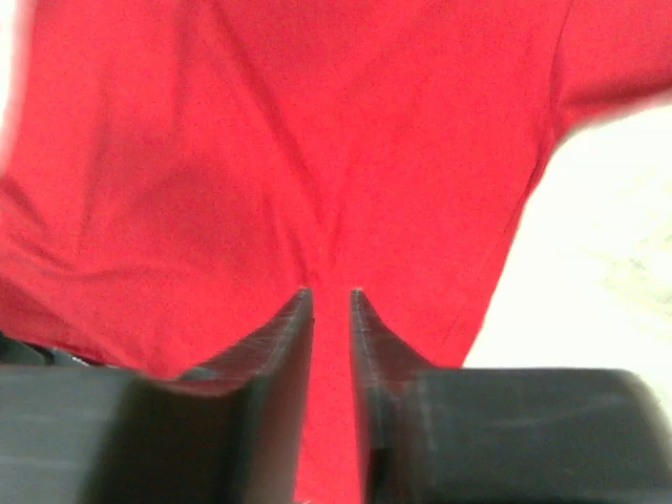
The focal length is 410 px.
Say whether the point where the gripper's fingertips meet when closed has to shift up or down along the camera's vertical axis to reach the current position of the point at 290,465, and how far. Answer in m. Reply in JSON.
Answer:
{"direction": "down", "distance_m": 0.030}

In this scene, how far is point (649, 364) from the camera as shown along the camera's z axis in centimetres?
29.5

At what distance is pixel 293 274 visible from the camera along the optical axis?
343 millimetres

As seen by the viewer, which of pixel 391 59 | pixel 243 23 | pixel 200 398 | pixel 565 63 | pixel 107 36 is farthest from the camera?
pixel 107 36

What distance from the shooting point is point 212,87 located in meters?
0.343

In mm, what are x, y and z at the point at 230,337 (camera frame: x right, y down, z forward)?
(-100, 77, 361)

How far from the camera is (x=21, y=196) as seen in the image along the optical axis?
40.5cm

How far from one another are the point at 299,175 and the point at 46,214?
26.4 centimetres

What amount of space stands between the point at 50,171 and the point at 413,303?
14.31 inches

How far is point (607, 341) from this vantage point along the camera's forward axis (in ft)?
0.982

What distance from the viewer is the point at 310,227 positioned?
0.337m

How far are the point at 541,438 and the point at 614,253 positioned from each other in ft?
1.040

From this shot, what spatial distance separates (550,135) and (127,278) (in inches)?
14.68

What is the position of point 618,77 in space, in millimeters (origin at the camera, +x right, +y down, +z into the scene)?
(184, -116, 273)

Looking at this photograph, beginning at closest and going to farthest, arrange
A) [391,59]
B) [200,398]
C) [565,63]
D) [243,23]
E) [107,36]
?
[200,398] → [565,63] → [391,59] → [243,23] → [107,36]

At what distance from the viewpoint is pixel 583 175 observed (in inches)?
11.45

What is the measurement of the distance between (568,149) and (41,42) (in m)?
0.467

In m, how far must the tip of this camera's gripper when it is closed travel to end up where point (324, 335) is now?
0.202

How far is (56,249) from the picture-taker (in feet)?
1.310

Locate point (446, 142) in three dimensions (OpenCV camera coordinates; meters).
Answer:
(0.076, -0.080, 0.307)

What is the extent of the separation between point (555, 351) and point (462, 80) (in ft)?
0.697

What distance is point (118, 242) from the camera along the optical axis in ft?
1.249

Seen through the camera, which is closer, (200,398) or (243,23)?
(200,398)

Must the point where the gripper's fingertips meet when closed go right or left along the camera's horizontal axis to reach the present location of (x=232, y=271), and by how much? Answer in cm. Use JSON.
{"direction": "left", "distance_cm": 9.1}

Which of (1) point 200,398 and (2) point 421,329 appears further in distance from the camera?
(2) point 421,329

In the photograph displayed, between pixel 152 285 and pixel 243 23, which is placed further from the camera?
pixel 152 285

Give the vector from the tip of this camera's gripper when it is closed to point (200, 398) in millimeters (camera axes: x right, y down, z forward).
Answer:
(-10, -3, -107)
